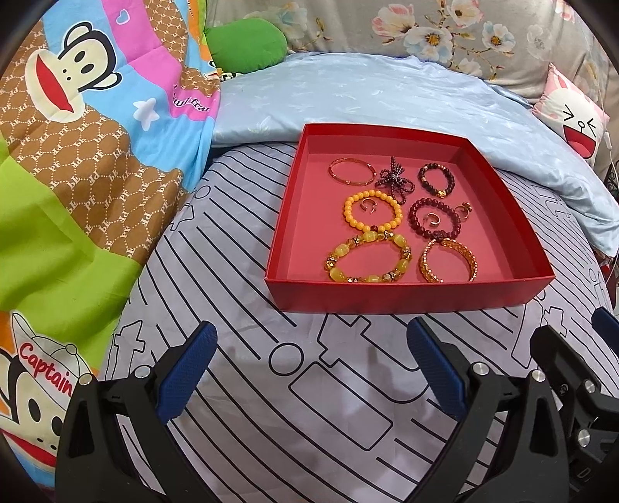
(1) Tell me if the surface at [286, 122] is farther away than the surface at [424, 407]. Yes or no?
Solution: Yes
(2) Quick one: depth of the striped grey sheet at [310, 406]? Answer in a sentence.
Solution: The striped grey sheet at [310, 406] lies at roughly 13.9 centimeters from the camera.
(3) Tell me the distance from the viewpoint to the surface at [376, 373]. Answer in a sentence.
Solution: The image puts the surface at [376, 373] at a depth of 14.9 centimeters.
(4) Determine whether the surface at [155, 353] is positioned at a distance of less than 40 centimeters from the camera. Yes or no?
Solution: Yes
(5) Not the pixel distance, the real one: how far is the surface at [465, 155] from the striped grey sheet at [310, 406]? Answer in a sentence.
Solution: Measured in 3D, the distance from the surface at [465, 155] to the striped grey sheet at [310, 406] is 36.1 centimeters.
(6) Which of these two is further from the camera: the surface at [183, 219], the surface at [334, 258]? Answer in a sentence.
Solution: In terms of distance to the camera, between the surface at [183, 219] and the surface at [334, 258] the larger belongs to the surface at [183, 219].
